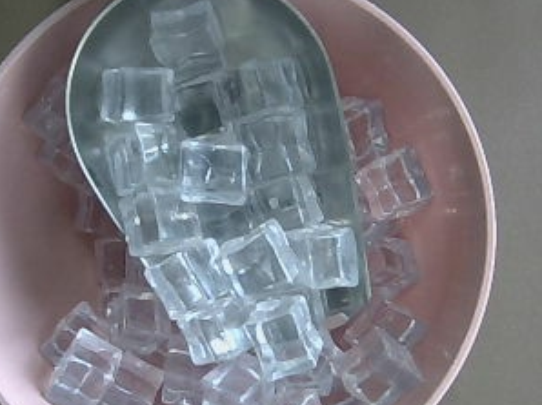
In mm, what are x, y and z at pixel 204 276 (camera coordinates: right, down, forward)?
(-25, 28, 309)

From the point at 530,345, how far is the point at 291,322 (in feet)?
0.498

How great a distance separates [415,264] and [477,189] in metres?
0.056

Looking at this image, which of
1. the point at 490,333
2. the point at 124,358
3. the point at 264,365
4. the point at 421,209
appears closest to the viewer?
the point at 264,365

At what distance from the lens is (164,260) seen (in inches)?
12.18

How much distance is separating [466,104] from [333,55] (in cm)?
9.4

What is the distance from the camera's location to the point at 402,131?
1.150ft

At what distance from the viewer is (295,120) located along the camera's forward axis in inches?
12.38

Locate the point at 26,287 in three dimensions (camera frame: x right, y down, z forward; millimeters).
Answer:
(-101, 35, 342)

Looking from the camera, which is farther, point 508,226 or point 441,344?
point 508,226

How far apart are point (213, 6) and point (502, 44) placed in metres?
0.170

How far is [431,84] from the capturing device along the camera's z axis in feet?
1.037

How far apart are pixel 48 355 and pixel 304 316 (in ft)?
0.358

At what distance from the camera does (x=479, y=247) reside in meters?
0.309

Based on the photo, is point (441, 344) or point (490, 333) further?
point (490, 333)

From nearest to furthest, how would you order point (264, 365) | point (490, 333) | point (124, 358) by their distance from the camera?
1. point (264, 365)
2. point (124, 358)
3. point (490, 333)

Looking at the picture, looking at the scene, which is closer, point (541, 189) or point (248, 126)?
point (248, 126)

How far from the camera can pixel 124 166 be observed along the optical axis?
1.025 ft

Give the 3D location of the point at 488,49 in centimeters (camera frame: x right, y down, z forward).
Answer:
(10.3, -7.2, 41.4)

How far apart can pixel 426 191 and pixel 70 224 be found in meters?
0.155

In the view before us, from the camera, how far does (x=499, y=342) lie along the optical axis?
0.395 metres

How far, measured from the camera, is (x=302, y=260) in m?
0.306

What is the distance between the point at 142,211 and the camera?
31.0cm
